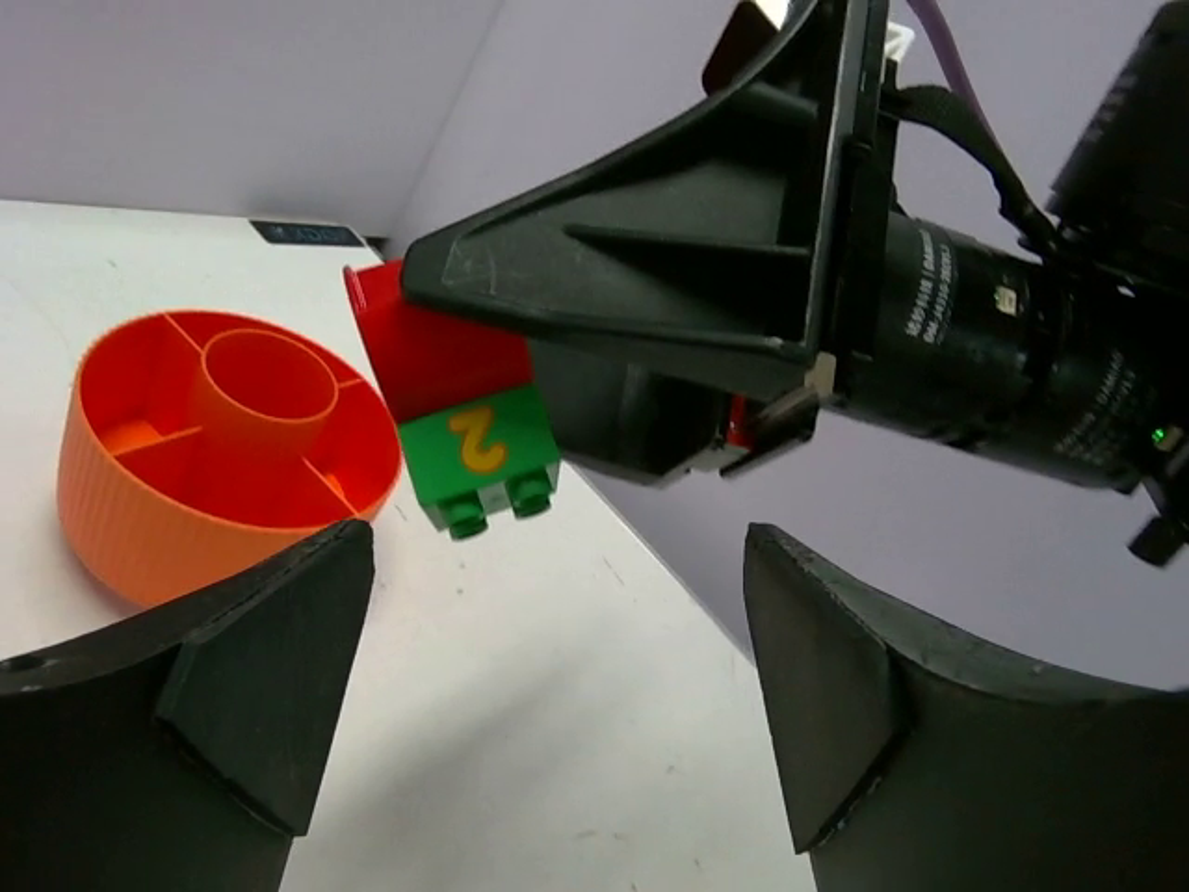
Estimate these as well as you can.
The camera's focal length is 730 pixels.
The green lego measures 0.031 metres across.
